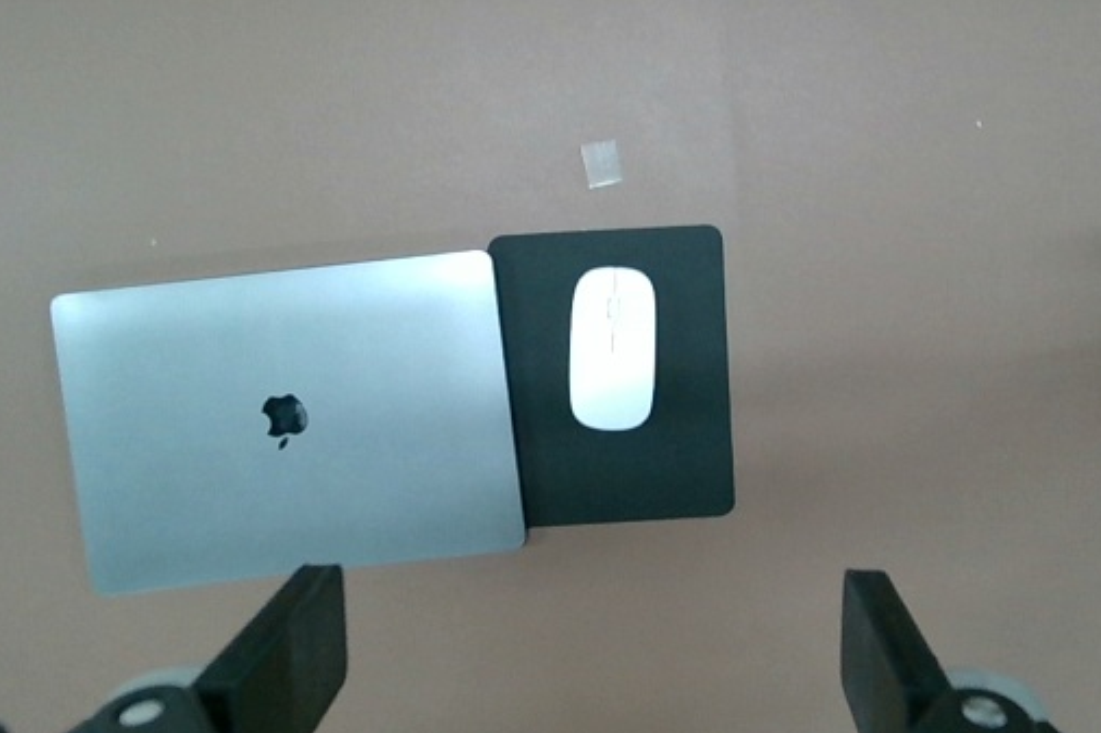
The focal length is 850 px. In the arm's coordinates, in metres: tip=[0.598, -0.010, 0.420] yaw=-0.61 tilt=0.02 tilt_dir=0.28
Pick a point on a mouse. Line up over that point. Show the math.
Mouse: at (614, 299)
Going straight down, the gripper lands at: (629, 314)
Gap right in the image ~ -0.010 m
Gap up in the image ~ 0.010 m
Image right, in the arm's axes = (cos(yaw), sin(yaw)) = (cos(-0.61), sin(-0.61)) = (0.820, -0.573)
Image up, in the arm's axes = (-sin(yaw), cos(yaw)) = (0.573, 0.820)
Move = gap right * image right + gap up * image up = -0.010 * (0.820, -0.573) + 0.010 * (0.573, 0.820) = (-0.002, 0.014) m
Goal = tip + move = (0.598, -0.010) + (-0.002, 0.014) = (0.596, 0.004) m
Distance to move = sqrt((-0.002)**2 + 0.014**2) = 0.014 m
Lined up to begin with (within 0.02 m)? 0.014 < 0.02, so yes
